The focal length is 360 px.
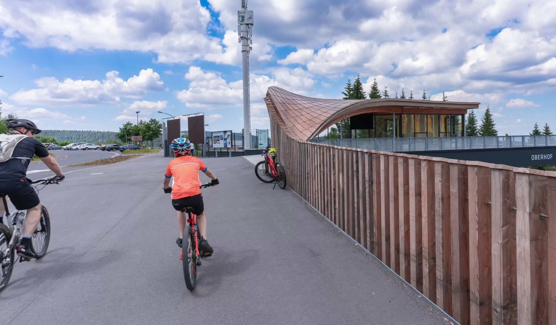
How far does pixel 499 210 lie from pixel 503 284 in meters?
0.53

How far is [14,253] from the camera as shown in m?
4.31

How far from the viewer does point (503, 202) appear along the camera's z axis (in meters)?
2.54

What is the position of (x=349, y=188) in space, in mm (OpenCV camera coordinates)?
(1127, 418, 5656)

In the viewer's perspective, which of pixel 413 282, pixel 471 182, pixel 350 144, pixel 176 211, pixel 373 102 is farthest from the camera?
pixel 373 102

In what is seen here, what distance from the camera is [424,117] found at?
38.0m

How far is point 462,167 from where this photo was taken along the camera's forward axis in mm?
2980

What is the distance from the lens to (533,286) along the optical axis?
7.82ft

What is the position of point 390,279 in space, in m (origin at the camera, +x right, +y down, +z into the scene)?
(1.30, 1.35, 4.13)

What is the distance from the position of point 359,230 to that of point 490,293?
8.72 feet

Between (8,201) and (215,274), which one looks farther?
(8,201)

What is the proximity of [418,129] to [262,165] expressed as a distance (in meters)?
27.6

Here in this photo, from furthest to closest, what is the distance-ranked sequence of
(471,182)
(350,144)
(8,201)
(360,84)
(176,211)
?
(360,84) > (350,144) > (8,201) > (176,211) > (471,182)

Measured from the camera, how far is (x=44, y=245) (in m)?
5.18

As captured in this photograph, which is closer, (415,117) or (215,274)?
(215,274)

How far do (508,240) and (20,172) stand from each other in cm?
498

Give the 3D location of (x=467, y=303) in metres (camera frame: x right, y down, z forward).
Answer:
(1.60, 1.19, 3.01)

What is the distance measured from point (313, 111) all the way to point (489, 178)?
2602 cm

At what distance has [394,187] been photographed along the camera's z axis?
4.14 metres

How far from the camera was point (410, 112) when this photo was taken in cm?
3659

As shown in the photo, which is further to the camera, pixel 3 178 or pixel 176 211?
pixel 176 211

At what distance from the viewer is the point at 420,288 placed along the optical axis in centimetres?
372

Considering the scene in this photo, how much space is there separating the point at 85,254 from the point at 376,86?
70.5 metres
